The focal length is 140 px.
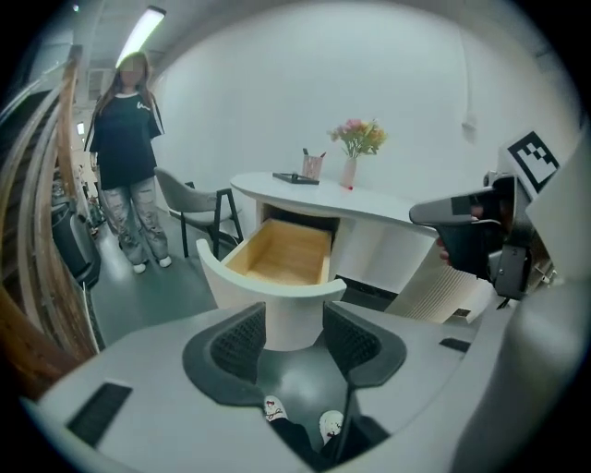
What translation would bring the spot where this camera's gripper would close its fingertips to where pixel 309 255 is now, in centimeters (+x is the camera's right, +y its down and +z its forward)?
(4.7, 2.3, 38.5)

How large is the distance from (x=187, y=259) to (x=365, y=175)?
1.629 m

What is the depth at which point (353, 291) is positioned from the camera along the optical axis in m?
1.052

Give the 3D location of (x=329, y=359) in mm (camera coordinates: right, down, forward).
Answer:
(202, 735, 643)

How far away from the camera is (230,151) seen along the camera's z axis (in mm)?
1020

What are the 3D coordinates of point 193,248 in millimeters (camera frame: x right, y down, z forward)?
(-1088, 148, 1312)

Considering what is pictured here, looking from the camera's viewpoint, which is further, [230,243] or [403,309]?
[230,243]

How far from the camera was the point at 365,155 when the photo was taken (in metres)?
0.702

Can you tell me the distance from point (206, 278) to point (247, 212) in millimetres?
660

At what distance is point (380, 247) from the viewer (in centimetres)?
85.9

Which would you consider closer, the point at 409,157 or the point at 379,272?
the point at 409,157

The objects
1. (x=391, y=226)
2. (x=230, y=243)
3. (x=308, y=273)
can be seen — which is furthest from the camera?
(x=230, y=243)

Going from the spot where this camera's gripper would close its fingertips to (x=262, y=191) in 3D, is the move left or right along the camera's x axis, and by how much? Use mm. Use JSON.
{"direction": "left", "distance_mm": 82}

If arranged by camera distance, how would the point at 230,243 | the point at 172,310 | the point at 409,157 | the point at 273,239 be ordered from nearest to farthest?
the point at 273,239 → the point at 409,157 → the point at 172,310 → the point at 230,243

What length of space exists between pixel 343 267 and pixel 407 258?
0.475m

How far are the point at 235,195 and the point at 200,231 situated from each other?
2.922 ft

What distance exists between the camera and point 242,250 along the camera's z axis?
0.338 metres

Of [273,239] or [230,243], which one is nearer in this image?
[273,239]

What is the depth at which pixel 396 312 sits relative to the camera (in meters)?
0.614

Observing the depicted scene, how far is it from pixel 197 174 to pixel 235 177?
4.250 ft

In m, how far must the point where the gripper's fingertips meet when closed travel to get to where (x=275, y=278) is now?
0.311

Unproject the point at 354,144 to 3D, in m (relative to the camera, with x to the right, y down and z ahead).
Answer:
(0.278, -0.420, 0.560)

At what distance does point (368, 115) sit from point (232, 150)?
1.032 meters

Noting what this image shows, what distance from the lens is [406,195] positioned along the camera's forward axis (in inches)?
27.30

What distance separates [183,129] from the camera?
3.724ft

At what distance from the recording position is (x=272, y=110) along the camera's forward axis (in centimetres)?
76.8

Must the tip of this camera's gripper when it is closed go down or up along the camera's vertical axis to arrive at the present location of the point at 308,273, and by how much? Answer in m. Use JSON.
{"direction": "down", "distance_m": 0.073}
